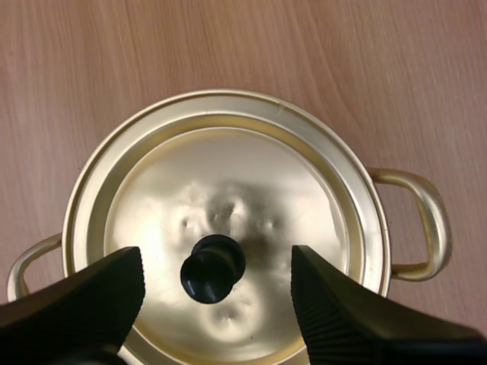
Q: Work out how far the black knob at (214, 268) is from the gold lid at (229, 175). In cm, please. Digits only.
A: 5.3
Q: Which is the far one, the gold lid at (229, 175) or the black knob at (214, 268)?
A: gold lid
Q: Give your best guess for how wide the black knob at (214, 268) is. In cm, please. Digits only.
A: 2.4
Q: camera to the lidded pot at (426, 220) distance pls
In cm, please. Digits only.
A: 12.3
